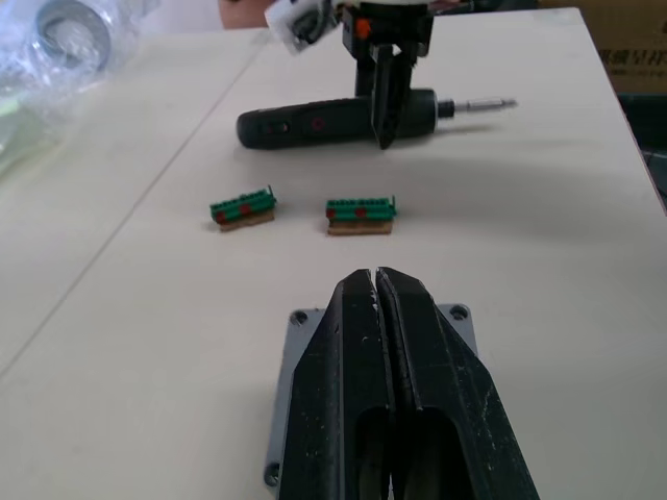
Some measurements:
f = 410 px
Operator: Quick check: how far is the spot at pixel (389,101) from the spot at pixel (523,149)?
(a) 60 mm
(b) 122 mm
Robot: b
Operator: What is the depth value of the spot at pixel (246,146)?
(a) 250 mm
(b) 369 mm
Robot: b
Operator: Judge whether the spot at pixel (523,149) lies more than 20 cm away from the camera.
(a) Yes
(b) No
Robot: a
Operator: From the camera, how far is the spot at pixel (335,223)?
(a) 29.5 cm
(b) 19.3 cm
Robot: a
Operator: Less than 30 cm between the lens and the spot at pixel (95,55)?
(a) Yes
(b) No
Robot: b
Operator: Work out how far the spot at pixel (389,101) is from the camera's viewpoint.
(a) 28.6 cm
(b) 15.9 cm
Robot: a
